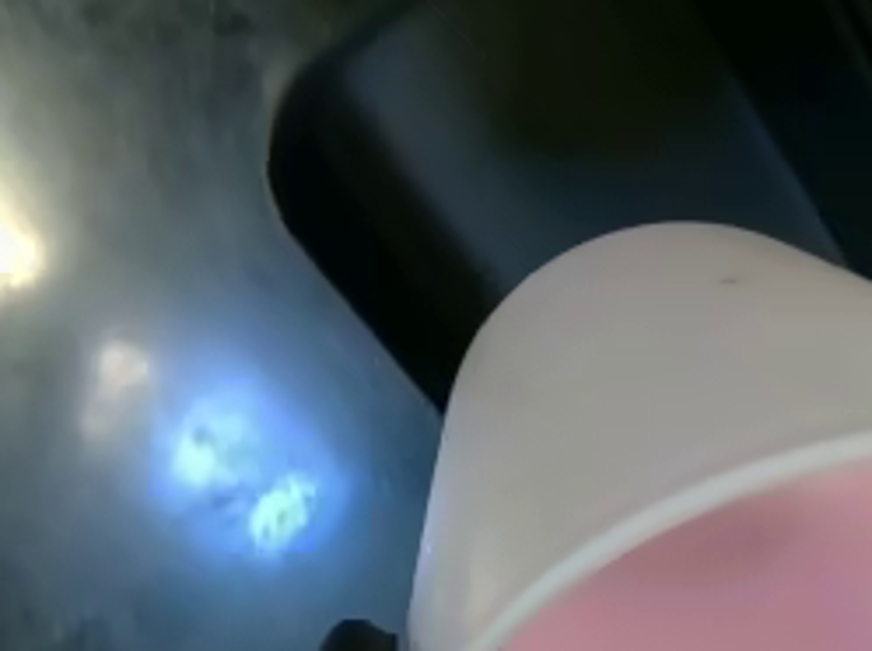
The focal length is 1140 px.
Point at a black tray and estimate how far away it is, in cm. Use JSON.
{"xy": [607, 78], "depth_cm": 21.0}
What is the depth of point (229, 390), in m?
0.228
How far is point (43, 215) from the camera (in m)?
0.213
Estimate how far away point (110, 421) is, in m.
0.228
